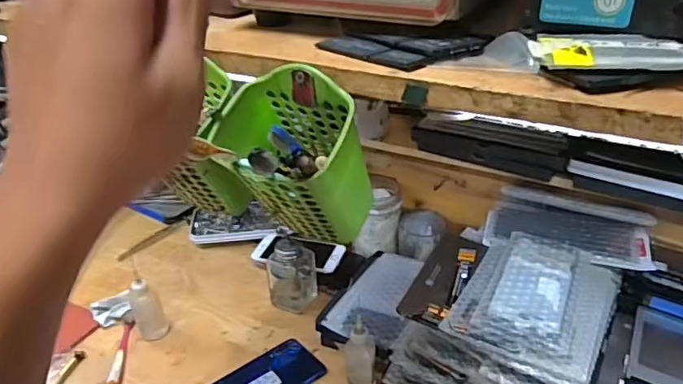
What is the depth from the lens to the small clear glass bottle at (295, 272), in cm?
74.4
